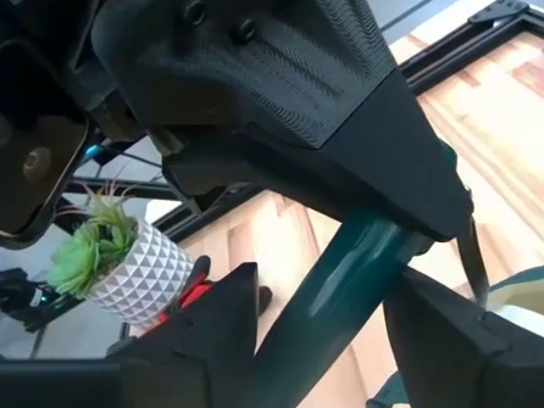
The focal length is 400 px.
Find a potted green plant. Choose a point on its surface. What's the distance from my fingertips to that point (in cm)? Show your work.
Where the fingertips would meet: at (323, 277), depth ≈ 10.9 cm
Potted green plant: at (122, 267), depth ≈ 49.7 cm
Ahead = object depth − fingertip depth = 49.7 − 10.9 = 38.8 cm
Right of the fingertips ≈ -21.6 cm
Down from the fingertips ≈ 5.4 cm
Straight-line distance = √(ahead² + right² + down²) = √(38.8² + (-21.6)² + 5.4²) = 44.7 cm
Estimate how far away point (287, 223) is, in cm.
57.0
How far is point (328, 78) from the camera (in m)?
0.085
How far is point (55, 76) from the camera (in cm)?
9.9
